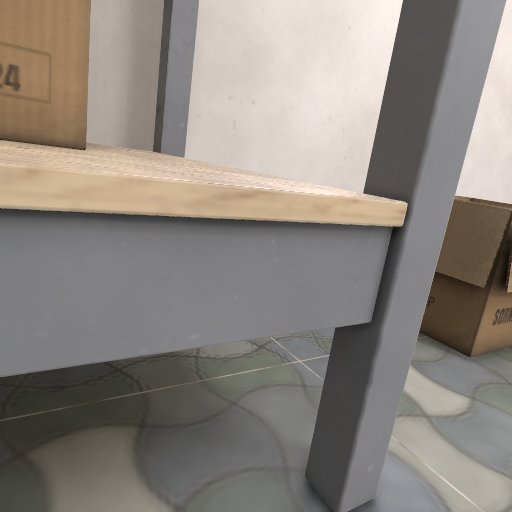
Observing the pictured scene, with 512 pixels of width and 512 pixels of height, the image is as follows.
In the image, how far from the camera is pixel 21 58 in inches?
10.33

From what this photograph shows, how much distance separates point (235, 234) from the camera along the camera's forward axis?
0.630 feet

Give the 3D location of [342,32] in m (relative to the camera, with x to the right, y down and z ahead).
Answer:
(0.198, -0.512, 0.886)

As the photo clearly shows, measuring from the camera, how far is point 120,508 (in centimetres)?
28.2

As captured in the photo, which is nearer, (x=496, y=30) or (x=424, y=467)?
(x=496, y=30)

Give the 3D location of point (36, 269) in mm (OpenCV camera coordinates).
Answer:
(-85, 5, 150)

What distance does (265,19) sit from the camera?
2.572 ft

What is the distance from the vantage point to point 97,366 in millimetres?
451

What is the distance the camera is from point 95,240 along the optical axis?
15.8 centimetres

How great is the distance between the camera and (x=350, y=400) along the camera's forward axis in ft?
0.942

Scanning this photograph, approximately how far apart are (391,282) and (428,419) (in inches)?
10.81

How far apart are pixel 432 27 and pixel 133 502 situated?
14.90 inches

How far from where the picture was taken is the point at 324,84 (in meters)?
0.901

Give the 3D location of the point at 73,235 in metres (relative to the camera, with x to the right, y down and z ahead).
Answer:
(-0.072, -0.008, 0.153)

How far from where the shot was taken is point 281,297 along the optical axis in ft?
0.719

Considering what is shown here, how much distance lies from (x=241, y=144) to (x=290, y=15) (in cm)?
28.4

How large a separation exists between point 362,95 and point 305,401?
2.630 feet

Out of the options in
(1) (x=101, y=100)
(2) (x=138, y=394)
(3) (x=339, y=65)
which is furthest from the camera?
(3) (x=339, y=65)

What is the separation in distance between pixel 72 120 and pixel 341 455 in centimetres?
32.4

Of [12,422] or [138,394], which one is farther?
[138,394]

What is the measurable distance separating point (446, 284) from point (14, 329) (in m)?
0.650

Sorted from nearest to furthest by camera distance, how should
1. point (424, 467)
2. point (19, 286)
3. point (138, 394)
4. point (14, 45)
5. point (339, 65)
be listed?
point (19, 286), point (14, 45), point (424, 467), point (138, 394), point (339, 65)

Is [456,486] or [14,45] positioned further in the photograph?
[456,486]
